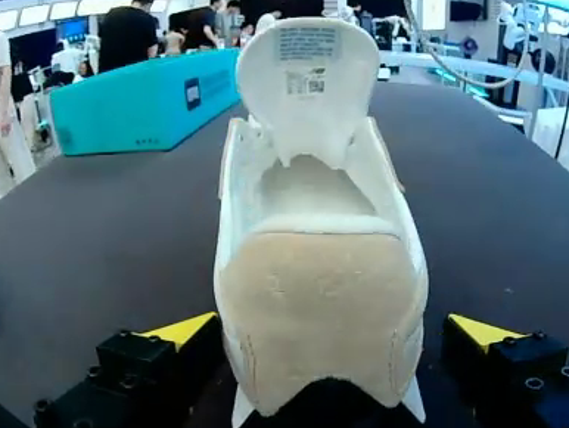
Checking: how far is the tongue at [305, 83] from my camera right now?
about 158 millimeters
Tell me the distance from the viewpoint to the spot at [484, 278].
about 199 millimeters
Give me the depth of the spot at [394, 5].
about 5350 millimeters
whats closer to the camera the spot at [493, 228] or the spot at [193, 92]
the spot at [493, 228]
